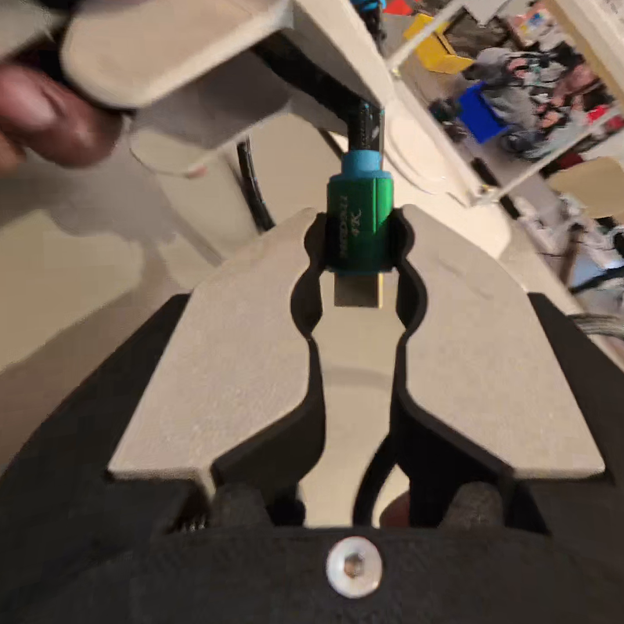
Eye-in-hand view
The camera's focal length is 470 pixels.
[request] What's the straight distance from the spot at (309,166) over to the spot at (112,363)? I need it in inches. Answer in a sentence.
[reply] The distance from the spot at (309,166) to the spot at (112,363) is 8.8 in.
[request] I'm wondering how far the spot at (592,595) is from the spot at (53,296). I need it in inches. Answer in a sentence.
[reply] The real-world distance between the spot at (53,296) and the spot at (592,595) is approximately 6.7 in.
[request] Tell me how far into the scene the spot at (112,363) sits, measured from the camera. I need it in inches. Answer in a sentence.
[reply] The spot at (112,363) has a depth from the camera of 3.4 in.
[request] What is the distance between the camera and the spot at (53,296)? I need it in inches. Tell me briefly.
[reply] The scene depth at the spot at (53,296) is 6.7 in.
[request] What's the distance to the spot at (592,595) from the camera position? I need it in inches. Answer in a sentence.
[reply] The spot at (592,595) appears at a camera distance of 1.9 in.
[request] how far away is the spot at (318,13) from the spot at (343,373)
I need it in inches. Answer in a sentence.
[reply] The estimated distance from the spot at (318,13) to the spot at (343,373) is 6.5 in.
